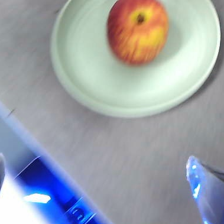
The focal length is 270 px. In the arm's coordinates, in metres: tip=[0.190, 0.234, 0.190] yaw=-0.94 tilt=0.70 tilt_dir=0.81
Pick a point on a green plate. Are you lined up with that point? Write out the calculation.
Green plate: at (81, 72)
Going straight down, the gripper lands at: (119, 184)
Offset right in the image: about -0.048 m
Offset up in the image: about 0.141 m
Image right, in the arm's axes = (cos(yaw), sin(yaw)) = (cos(-0.94), sin(-0.94)) = (0.590, -0.808)
Image up, in the arm's axes = (-sin(yaw), cos(yaw)) = (0.808, 0.590)
Move = offset right * image right + offset up * image up = -0.048 * (0.590, -0.808) + 0.141 * (0.808, 0.590) = (0.086, 0.122) m
Goal = tip + move = (0.190, 0.234) + (0.086, 0.122) = (0.276, 0.356) m
Distance to move = sqrt(0.086^2 + 0.122^2) = 0.149 m
Lined up (within 0.02 m)? 0.149 >= 0.02, so no
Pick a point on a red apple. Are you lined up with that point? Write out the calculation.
Red apple: at (137, 28)
Going straight down, the gripper lands at: (119, 184)
Offset right in the image: about 0.025 m
Offset up in the image: about 0.150 m
Image right, in the arm's axes = (cos(yaw), sin(yaw)) = (cos(-0.94), sin(-0.94)) = (0.590, -0.808)
Image up, in the arm's axes = (-sin(yaw), cos(yaw)) = (0.808, 0.590)
Move = offset right * image right + offset up * image up = 0.025 * (0.590, -0.808) + 0.150 * (0.808, 0.590) = (0.136, 0.068) m
Goal = tip + move = (0.190, 0.234) + (0.136, 0.068) = (0.326, 0.302) m
Distance to move = sqrt(0.136^2 + 0.068^2) = 0.152 m
Lined up (within 0.02 m)? 0.152 >= 0.02, so no
